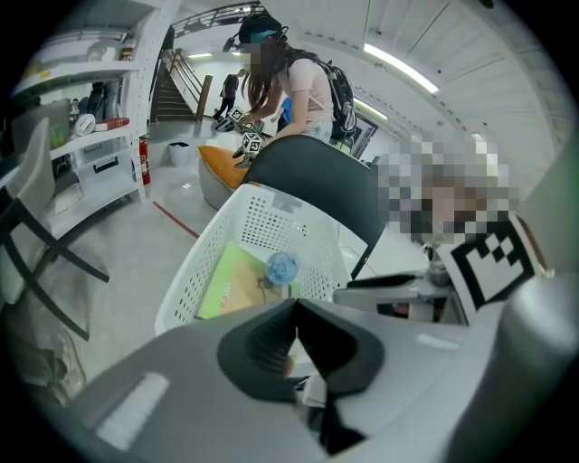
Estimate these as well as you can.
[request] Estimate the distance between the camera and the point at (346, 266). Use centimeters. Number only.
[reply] 25.3
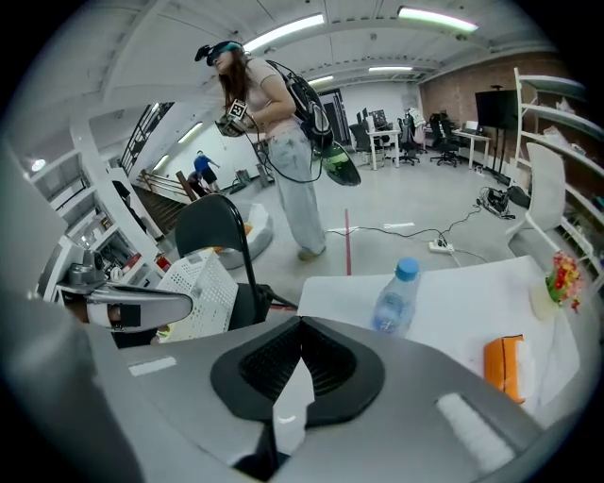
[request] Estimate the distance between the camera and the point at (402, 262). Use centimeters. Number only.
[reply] 17.4
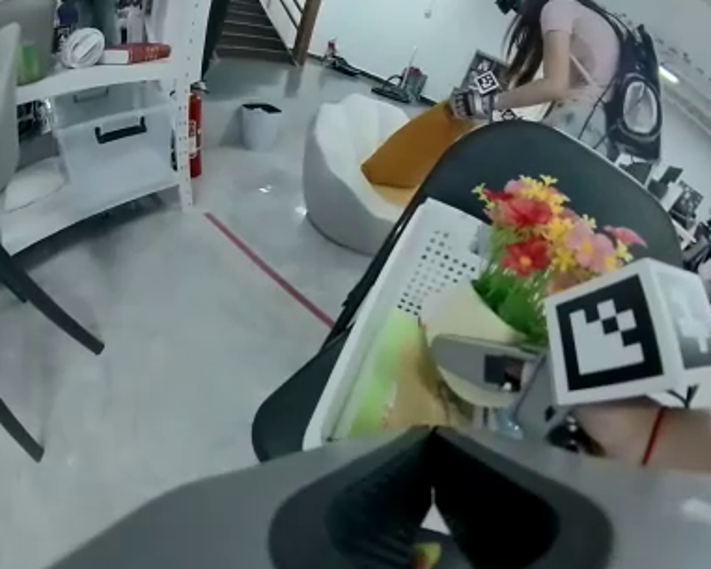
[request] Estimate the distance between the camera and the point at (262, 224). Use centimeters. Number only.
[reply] 126.7
